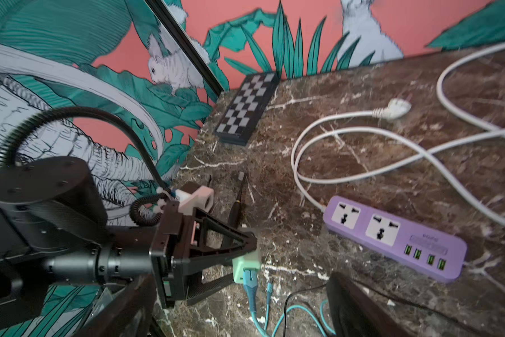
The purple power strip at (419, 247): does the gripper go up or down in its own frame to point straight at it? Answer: down
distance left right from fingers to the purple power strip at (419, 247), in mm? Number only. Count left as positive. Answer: -230
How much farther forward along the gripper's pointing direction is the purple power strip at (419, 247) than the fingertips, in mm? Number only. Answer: 117
